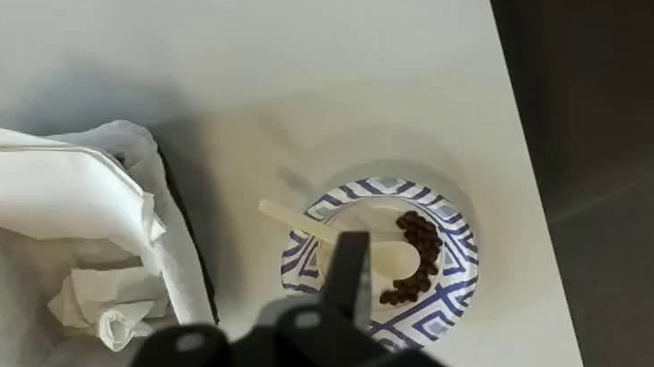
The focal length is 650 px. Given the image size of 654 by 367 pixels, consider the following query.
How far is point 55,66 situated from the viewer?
491mm

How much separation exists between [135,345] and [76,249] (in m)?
0.084

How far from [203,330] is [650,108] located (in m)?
1.250

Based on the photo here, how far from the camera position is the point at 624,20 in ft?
3.708

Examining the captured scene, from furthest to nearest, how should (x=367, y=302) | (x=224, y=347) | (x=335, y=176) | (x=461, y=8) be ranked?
(x=335, y=176), (x=461, y=8), (x=367, y=302), (x=224, y=347)

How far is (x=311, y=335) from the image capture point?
0.112m

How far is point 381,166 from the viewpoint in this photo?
0.510 metres

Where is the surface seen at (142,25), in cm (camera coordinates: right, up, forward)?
(-12.6, 11.0, 48.1)

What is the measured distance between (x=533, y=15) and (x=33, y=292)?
932 millimetres

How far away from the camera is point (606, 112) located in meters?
1.184

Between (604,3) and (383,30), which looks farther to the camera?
(604,3)

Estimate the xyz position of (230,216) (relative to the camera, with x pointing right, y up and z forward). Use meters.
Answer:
(-0.073, -0.026, 0.525)

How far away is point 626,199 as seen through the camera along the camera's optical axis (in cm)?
123.9

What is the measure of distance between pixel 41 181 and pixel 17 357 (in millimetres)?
140

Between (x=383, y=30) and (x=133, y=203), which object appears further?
(x=383, y=30)

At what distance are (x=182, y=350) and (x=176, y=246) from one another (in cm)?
34.3

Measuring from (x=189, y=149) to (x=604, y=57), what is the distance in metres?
0.910

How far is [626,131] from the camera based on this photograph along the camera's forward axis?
119.5 centimetres

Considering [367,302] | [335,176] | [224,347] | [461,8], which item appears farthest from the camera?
[335,176]

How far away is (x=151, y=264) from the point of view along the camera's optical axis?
0.495 m

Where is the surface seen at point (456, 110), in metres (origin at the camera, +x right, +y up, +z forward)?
(0.100, 0.056, 0.495)

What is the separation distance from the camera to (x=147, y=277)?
51.0 cm

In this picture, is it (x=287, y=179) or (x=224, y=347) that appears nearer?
(x=224, y=347)
